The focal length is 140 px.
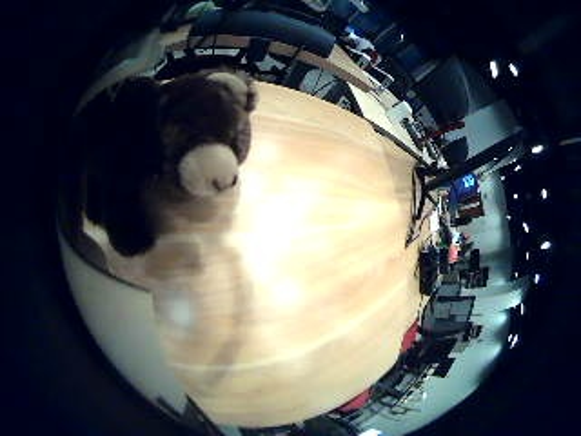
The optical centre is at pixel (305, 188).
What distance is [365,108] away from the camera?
1.486 feet

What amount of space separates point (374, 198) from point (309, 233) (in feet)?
0.530

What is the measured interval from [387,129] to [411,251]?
19.71 inches

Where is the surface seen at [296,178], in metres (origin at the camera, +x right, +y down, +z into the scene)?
(-0.009, -0.028, 0.180)

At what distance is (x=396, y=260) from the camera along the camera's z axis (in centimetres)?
24.1

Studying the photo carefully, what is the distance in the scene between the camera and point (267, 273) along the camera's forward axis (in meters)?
0.134

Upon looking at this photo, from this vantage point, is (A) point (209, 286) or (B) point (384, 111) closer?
(A) point (209, 286)

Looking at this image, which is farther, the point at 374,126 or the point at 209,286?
the point at 374,126

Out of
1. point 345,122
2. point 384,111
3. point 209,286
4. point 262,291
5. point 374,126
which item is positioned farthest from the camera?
point 384,111

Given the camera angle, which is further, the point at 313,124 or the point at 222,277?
the point at 313,124

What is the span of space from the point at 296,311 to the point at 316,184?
168 millimetres

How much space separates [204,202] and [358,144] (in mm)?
299

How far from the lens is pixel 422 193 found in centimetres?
53.3

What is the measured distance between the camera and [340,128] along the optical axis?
0.259 meters

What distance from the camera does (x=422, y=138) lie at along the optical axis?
0.726 m

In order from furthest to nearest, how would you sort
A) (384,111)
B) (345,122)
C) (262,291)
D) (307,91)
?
1. (307,91)
2. (384,111)
3. (345,122)
4. (262,291)

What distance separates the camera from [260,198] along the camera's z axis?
15.1 centimetres

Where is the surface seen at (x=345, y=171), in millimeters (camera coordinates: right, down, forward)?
(74, -50, 228)

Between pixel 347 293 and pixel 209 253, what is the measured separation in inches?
7.38

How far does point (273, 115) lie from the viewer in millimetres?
190

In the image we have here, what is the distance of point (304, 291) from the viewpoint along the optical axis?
0.145m

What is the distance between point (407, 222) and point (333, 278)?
0.380 m

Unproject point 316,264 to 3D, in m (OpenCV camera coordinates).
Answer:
(0.017, 0.080, 0.162)
